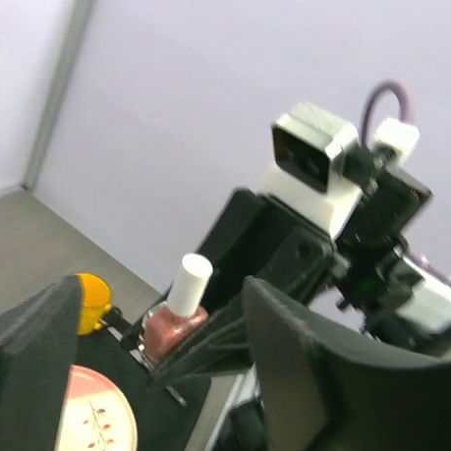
Would reaching the bottle require the gripper fingertips to move farther than 0.12 m in a straight line? (yes/no) No.
to line up with the white cap @ <186, 294>, should the gripper go left or right? right
